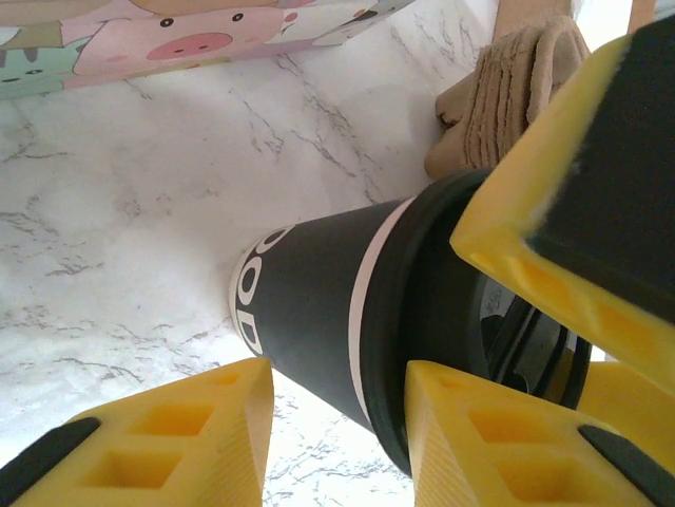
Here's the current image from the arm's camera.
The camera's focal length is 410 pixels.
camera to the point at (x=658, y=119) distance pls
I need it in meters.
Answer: 0.045 m.
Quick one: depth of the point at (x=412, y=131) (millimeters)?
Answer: 266 mm.
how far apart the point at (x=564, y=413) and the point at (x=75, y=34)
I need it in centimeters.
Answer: 12.9 cm.
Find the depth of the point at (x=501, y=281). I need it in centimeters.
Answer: 7.0 cm.
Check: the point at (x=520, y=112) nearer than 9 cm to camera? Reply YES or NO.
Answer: NO.
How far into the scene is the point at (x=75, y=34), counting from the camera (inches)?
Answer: 3.8 in.
